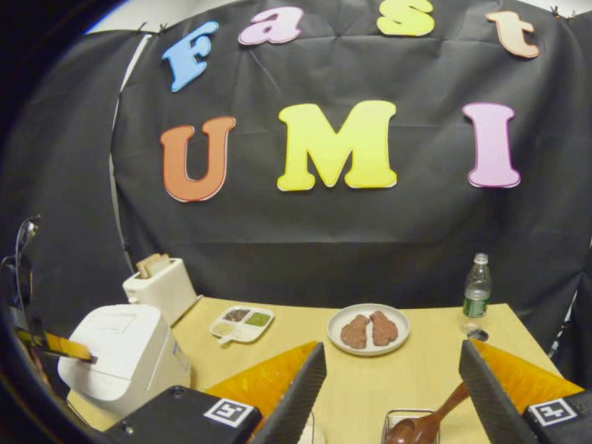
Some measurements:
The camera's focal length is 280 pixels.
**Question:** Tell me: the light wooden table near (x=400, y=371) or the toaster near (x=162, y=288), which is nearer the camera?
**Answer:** light wooden table

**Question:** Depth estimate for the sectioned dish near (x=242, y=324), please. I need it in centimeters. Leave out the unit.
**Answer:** 69.2

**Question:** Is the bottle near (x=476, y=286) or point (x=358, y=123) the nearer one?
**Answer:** bottle near (x=476, y=286)

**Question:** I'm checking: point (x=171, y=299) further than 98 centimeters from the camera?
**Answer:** no

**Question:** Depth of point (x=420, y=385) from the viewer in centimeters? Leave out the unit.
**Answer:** 38.2

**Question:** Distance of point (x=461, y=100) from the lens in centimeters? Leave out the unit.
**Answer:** 65.1

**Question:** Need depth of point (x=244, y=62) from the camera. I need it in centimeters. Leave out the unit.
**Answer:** 80.5

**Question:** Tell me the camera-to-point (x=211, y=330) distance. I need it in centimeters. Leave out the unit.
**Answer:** 67.2

